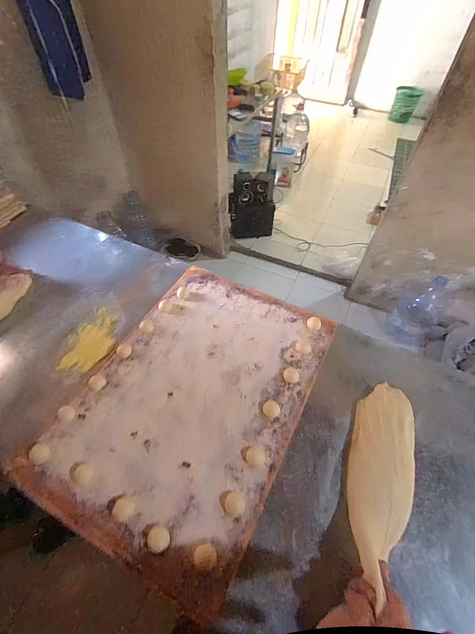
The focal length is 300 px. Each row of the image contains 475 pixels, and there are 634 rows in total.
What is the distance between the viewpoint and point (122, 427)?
1.909ft

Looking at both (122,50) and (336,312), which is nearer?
(122,50)

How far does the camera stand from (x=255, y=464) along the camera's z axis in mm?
543

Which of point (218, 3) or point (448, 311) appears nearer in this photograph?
point (218, 3)

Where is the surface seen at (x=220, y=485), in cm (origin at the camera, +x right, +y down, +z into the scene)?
(-2.9, 29.7, 52.7)

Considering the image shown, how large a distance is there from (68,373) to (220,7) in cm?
160.2

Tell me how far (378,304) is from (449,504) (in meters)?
1.539

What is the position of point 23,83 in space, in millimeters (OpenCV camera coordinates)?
(-1005, -1097, 1407)

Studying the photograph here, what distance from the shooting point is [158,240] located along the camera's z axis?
2153 mm

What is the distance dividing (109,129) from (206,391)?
72.32 inches

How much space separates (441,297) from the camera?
1.635 metres

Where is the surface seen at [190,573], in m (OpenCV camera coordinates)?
(-0.072, 0.391, 0.455)

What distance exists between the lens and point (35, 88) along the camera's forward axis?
4.751 ft

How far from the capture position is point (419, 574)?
1.562 ft

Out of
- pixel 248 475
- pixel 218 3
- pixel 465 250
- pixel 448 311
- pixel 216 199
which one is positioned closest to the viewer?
pixel 248 475

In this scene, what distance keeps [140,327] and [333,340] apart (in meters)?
0.471

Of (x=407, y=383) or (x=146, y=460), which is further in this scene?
(x=407, y=383)

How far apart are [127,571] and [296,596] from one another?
0.851ft

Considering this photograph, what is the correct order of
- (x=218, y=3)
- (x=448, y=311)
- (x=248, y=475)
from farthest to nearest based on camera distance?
(x=448, y=311), (x=218, y=3), (x=248, y=475)

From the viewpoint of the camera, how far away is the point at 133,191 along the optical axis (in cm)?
199.9

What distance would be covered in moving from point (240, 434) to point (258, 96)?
93.50 inches

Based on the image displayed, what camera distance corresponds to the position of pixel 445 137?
1.293 m

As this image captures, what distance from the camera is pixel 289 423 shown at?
60.1 centimetres
